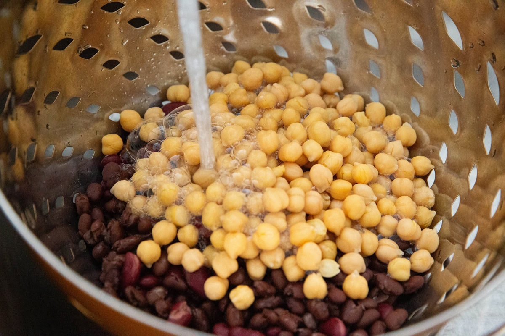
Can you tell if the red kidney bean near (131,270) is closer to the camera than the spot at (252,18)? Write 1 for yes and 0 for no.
1
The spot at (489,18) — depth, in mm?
The depth is 329 mm.
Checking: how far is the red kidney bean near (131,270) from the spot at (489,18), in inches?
Roughly 8.4 in.
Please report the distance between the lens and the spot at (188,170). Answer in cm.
Around 37.1 cm.
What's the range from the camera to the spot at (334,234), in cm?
Maybe 35.7 cm.
